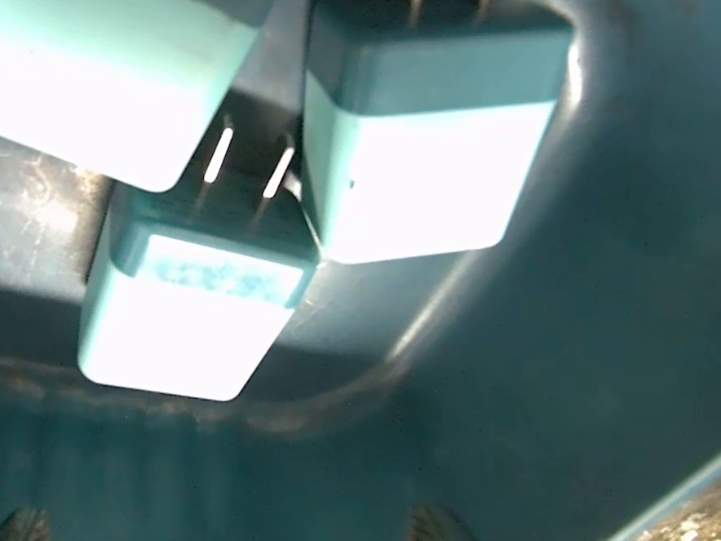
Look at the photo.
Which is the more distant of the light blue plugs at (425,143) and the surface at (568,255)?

It would be the surface at (568,255).

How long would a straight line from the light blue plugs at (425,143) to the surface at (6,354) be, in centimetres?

Roughly 11.3 cm in a straight line.

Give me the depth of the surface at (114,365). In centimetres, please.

About 11.0 cm from the camera.

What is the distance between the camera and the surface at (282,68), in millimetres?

It's 109 mm away.

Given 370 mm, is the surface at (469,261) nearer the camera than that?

yes

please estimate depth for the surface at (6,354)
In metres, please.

Close to 0.127 m.

